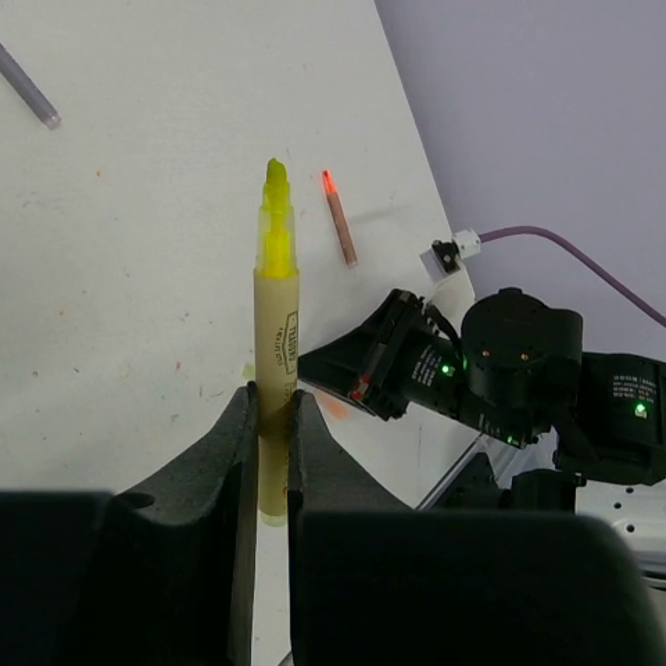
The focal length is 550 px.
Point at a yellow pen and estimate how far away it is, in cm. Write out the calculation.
Pixel: (278, 312)
Edge pixels: (254, 342), (297, 342)
Span in the image = 297 − 254 = 43 px
True span ≈ 1.1 cm
Depth = focal length × true span / span in the image = 550 × 1.1 / 43 = 14.1 cm
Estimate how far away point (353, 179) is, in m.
0.619
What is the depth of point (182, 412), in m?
0.406
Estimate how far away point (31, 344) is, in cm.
33.7
